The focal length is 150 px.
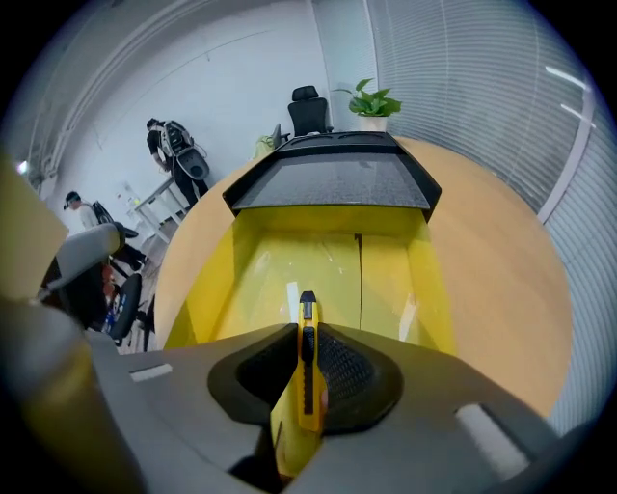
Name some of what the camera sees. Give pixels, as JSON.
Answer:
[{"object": "knife", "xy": [306, 386]}]

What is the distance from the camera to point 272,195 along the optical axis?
14.7 centimetres

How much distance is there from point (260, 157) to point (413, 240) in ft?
2.06

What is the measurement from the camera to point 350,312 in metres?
0.12

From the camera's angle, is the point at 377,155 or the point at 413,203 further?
the point at 377,155

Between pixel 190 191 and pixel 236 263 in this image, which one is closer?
pixel 236 263

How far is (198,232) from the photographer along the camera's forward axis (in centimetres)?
26.0

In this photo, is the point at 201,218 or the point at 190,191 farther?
the point at 190,191

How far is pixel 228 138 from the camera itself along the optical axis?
1.62m

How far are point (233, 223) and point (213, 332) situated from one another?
0.393ft

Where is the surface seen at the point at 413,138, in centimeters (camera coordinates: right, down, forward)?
(58.1, -61.2, 58.9)

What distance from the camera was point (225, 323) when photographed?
0.13m

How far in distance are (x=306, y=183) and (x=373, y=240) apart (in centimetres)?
9.7

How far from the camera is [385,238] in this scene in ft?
0.49

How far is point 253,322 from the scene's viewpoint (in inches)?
5.12

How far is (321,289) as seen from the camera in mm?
132

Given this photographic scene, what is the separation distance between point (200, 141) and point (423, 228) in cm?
265.9

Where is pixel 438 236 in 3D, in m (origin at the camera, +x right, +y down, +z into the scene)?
(0.164, -0.015, 0.148)
